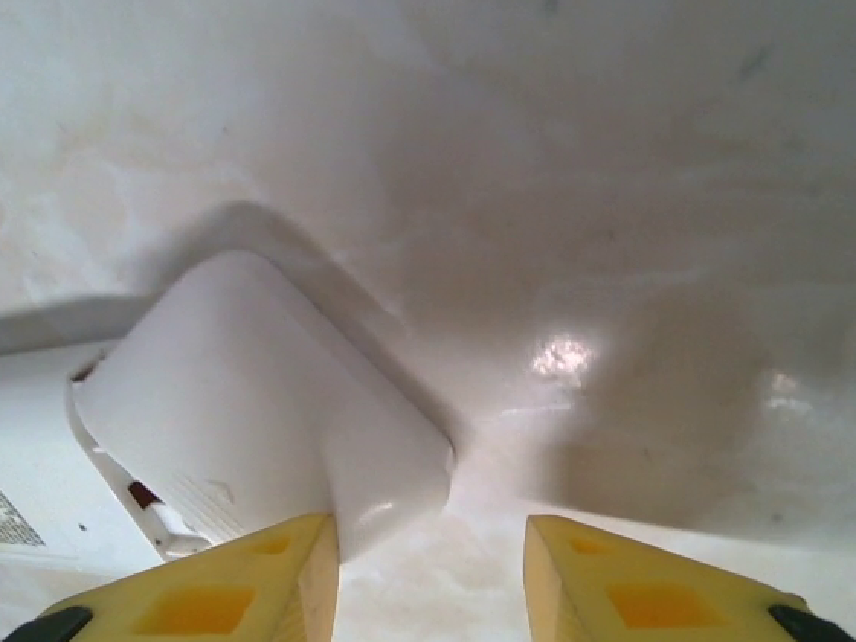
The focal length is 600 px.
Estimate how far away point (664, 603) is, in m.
0.07
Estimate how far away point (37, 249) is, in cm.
10.9
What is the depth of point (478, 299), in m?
0.08
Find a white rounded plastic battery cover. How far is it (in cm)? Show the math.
Pixel: (234, 401)
Opposite edges: (145, 316), (377, 539)
Size in pixels = sqrt((377 - 145)^2 + (539 - 316)^2) = 322 px
Physical size ≈ 5.1 cm
Depth = focal length * physical size / size in pixels = 600 * 5.1 / 322 = 9.5 cm
